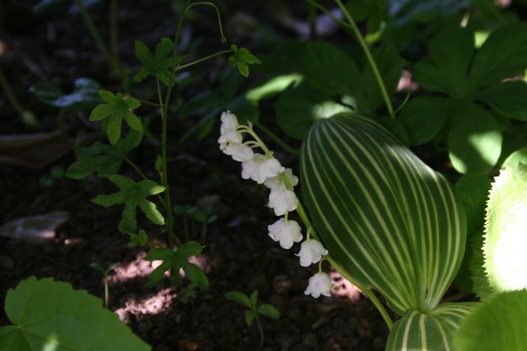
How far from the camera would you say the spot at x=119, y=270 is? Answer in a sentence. I'd say 52.5 cm.
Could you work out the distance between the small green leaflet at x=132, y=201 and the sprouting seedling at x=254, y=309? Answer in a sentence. I get 7.6 cm.
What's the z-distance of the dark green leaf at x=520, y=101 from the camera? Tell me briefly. About 52.5 cm.
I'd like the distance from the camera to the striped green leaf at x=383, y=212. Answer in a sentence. It's roughly 47.6 cm from the lens.
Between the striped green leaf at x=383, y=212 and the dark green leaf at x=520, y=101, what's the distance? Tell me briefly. Best guess: 10.0 cm.
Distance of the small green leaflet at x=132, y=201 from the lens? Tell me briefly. Close to 46.2 cm.
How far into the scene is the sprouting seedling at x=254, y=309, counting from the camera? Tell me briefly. About 49.3 cm from the camera.
